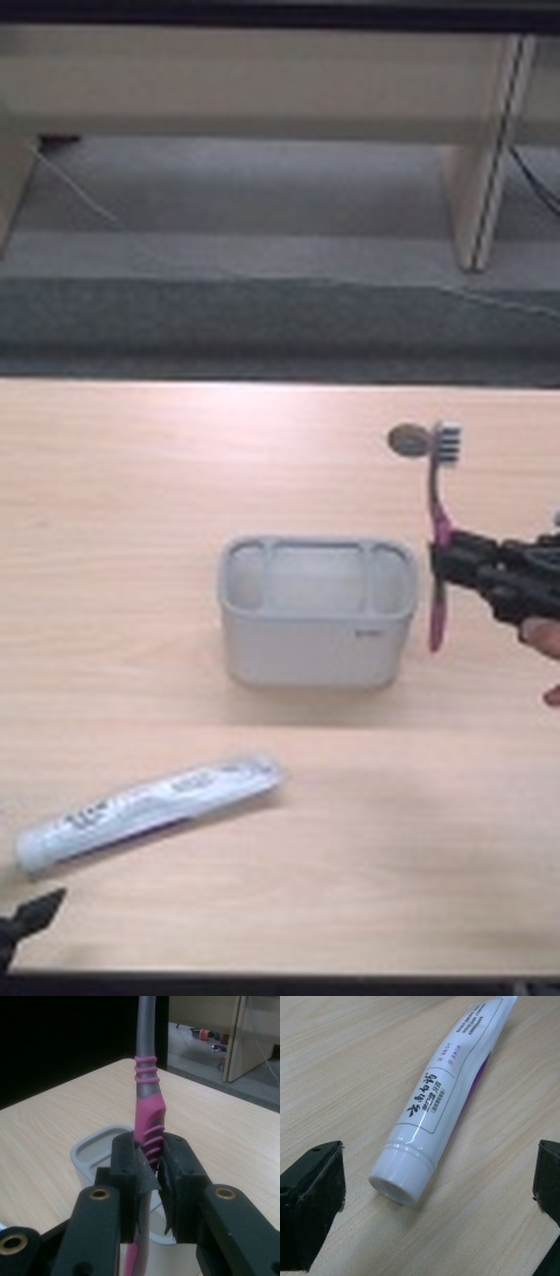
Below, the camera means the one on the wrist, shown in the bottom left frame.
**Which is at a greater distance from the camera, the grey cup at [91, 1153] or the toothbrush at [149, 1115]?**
The grey cup sits farther back.

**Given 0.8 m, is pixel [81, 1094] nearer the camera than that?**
Yes.

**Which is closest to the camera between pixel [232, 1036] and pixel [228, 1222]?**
Pixel [228, 1222] is nearer.

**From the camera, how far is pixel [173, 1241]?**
The depth is 0.179 m.

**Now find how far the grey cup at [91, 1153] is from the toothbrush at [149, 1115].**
Somewhere around 0.192 m.

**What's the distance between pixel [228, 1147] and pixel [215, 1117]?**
Estimated: 0.080 m.

